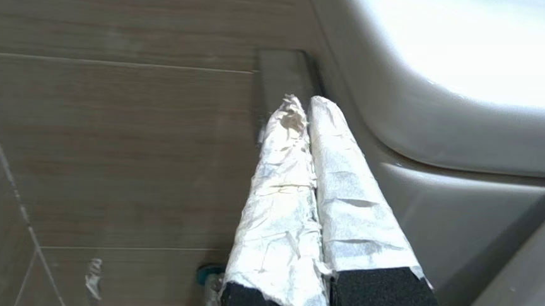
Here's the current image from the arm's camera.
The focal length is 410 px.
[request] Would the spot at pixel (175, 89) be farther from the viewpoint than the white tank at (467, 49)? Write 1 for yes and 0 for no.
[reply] 1
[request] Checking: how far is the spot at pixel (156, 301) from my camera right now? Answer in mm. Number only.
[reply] 710
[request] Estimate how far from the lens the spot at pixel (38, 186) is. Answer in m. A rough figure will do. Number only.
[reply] 0.49
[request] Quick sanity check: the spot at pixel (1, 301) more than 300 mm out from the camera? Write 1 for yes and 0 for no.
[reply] 1
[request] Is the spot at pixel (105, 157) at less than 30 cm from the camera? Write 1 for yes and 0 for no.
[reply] 0
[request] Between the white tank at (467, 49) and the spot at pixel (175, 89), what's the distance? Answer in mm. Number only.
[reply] 332
